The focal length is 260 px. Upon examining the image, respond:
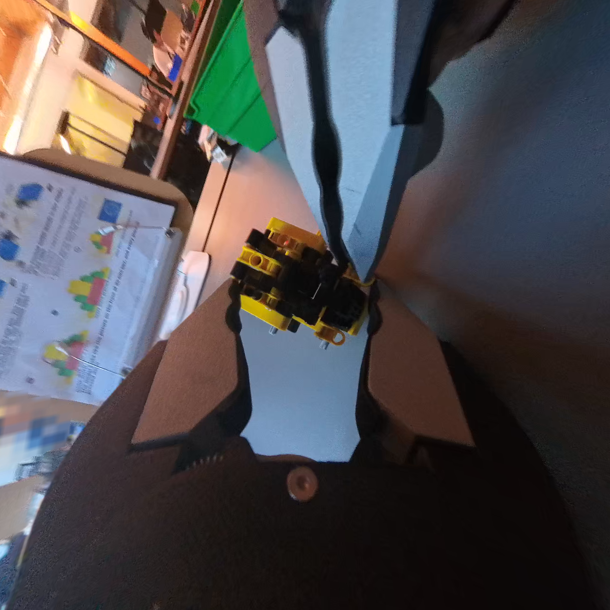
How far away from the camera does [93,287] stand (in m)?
0.342

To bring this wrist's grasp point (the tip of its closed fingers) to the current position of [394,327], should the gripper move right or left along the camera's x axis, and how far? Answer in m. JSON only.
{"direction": "right", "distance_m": 0.034}

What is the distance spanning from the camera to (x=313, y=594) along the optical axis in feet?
0.124

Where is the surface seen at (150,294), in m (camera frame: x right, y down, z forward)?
(-0.205, -0.014, 0.339)

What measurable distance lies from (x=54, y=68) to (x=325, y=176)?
7.828 meters

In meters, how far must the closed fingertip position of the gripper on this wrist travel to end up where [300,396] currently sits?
0.089

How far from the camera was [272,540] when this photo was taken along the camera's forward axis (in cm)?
4.3

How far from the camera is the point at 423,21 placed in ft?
0.202

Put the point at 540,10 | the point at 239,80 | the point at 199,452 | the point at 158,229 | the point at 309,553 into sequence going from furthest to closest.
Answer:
the point at 158,229
the point at 239,80
the point at 540,10
the point at 199,452
the point at 309,553

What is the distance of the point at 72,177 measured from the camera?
0.349 metres

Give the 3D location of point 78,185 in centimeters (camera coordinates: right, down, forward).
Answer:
(-30.9, -16.3, 35.0)

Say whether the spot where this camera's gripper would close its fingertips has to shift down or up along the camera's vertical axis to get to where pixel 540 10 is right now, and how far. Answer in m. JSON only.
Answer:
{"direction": "up", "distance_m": 0.132}

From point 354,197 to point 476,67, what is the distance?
0.132 meters

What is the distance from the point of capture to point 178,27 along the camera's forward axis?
345.8 centimetres

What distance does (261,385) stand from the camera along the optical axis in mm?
228

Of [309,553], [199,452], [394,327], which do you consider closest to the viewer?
[309,553]

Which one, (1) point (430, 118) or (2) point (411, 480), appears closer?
(2) point (411, 480)

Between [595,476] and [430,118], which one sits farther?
[430,118]

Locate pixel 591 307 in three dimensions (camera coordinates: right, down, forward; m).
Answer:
(0.099, 0.001, 0.089)

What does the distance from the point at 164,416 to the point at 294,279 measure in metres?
0.080

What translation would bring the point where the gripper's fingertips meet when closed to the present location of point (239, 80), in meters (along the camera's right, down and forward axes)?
(-0.068, -0.217, 0.112)

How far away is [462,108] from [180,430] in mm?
205

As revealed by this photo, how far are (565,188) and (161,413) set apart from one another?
6.45 inches

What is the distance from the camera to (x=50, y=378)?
1.066 feet

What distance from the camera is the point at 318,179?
0.363 ft

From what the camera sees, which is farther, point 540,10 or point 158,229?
point 158,229

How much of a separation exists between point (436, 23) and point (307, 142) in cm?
5.4
